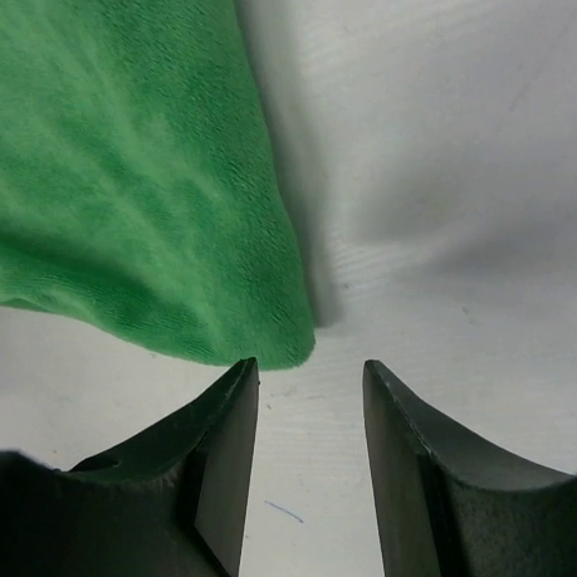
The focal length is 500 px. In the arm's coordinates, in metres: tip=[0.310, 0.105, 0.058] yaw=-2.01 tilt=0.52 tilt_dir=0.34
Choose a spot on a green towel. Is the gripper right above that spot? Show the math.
Green towel: at (87, 169)
Where the gripper would land: (359, 297)
Gap right in the picture ≈ -0.109 m
Gap up in the picture ≈ 0.042 m
Picture right, in the arm's axes = (cos(yaw), sin(yaw)) = (cos(-2.01), sin(-2.01)) = (-0.425, -0.905)
Picture up, in the arm's axes = (-sin(yaw), cos(yaw)) = (0.905, -0.425)
Move = gap right × picture right + gap up × picture up = -0.109 × (-0.425, -0.905) + 0.042 × (0.905, -0.425) = (0.084, 0.081) m
New position = tip + move = (0.310, 0.105) + (0.084, 0.081) = (0.394, 0.186) m
Distance to move = √(0.084² + 0.081²) = 0.117 m
Lined up (within 0.02 m)? 0.117 ≥ 0.02, so no
